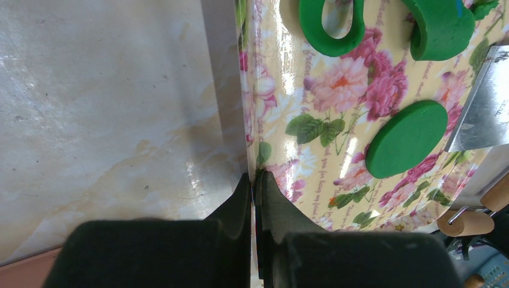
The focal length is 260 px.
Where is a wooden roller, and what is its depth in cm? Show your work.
Position in the image: (474, 223)
Opposite edges: (465, 211), (465, 235)
Apparent span = 235 - 211 = 24 px
Real span ≈ 2.9 cm
Distance = focal length * real span / apparent span = 260 * 2.9 / 24 = 31.4 cm
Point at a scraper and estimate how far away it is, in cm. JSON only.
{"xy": [481, 129], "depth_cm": 20.1}
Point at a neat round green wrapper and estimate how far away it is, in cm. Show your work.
Position in the image: (405, 141)
Opposite edges: (372, 174), (440, 105)
Apparent span = sqrt((440 - 372)^2 + (174 - 105)^2) = 97 px
Real span ≈ 6.1 cm
Distance = focal length * real span / apparent span = 260 * 6.1 / 97 = 16.4 cm
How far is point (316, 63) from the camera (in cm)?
11.5
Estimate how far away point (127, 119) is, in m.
0.103
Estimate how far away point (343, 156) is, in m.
0.164
